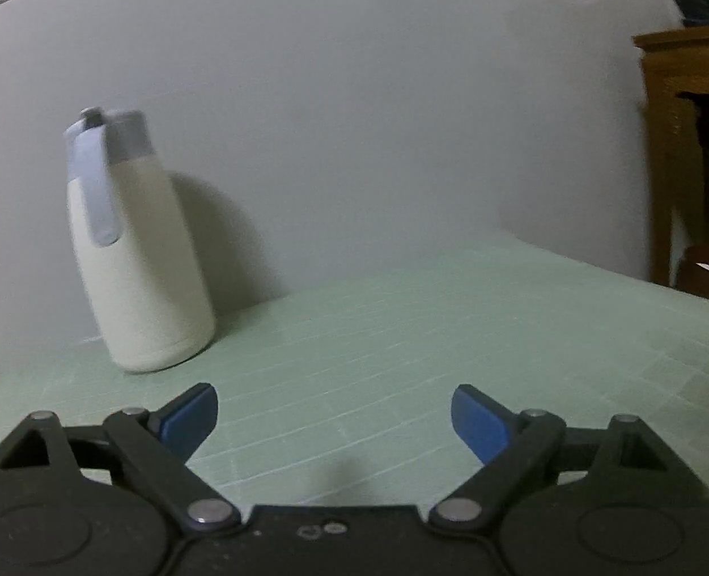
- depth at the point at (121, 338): 37.0 centimeters
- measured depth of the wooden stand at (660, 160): 62.7 centimeters
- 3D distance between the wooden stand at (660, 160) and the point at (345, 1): 63.3 centimeters
